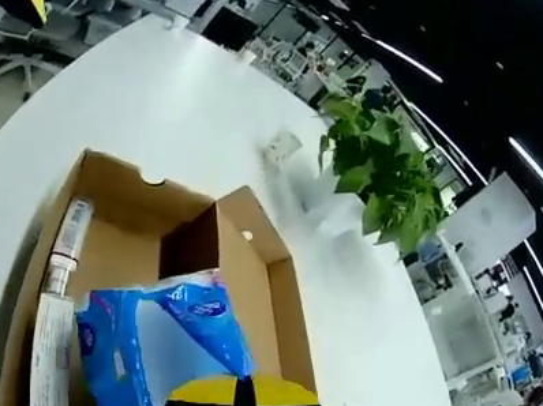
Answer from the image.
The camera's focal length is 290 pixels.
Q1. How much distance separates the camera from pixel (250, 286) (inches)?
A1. Roughly 12.2 inches.

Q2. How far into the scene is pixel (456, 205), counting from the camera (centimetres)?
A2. Roughly 502.7 centimetres.

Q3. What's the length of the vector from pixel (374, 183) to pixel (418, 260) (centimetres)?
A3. Roughly 393.5 centimetres.

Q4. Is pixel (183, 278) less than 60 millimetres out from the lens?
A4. No.

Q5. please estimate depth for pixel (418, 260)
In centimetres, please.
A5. Roughly 382.4 centimetres.

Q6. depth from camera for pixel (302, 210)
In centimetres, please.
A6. Roughly 66.4 centimetres.

